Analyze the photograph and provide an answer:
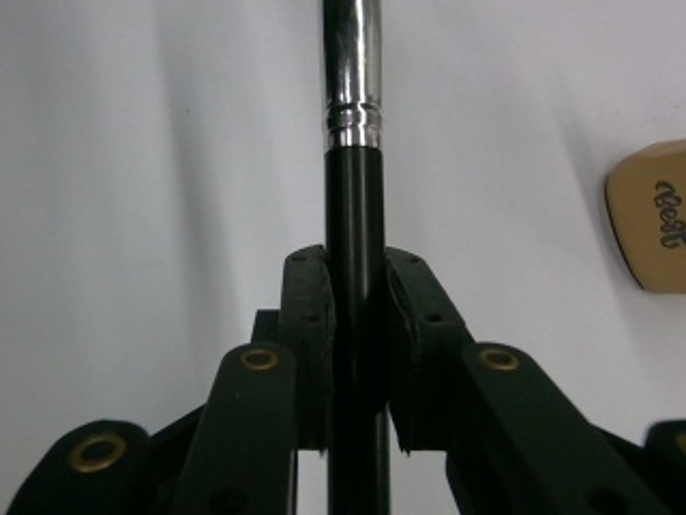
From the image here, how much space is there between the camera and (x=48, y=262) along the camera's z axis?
15.1 centimetres

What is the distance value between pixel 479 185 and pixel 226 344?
0.473 ft

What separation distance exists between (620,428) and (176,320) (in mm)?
212

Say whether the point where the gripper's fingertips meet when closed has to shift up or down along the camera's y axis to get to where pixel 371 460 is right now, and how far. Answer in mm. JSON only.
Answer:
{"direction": "down", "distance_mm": 29}

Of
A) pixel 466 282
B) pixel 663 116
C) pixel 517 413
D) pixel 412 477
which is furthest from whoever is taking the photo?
pixel 663 116

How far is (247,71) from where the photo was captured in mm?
199

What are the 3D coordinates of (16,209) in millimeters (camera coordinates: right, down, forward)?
(-112, -17, 151)

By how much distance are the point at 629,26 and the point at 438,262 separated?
0.774ft

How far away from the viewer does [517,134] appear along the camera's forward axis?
0.830ft

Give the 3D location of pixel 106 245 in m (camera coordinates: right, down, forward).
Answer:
(-0.084, -0.004, 0.160)

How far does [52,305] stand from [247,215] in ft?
0.249

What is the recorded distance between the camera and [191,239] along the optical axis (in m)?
0.172

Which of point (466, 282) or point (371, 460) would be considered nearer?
point (371, 460)

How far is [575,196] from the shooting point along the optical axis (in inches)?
10.16

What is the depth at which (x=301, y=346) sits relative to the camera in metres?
0.067

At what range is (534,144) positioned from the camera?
0.841 feet

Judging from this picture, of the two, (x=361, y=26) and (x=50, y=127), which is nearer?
(x=361, y=26)

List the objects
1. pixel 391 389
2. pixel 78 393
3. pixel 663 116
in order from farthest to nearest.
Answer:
pixel 663 116, pixel 78 393, pixel 391 389

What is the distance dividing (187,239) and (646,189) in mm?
221

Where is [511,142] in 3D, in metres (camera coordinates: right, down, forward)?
(0.088, -0.060, 0.250)

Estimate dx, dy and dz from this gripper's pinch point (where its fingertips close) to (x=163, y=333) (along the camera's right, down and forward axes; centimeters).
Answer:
(-6.5, 2.0, 4.8)

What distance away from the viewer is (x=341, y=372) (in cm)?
8.1

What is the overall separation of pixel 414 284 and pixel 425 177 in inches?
5.93

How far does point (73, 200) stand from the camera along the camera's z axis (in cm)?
15.9

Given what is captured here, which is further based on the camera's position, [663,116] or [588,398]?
[663,116]

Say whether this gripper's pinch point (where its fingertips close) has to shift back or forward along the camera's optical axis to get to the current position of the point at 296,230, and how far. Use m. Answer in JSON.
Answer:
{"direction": "forward", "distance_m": 0.077}

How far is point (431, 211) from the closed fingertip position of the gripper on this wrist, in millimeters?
117
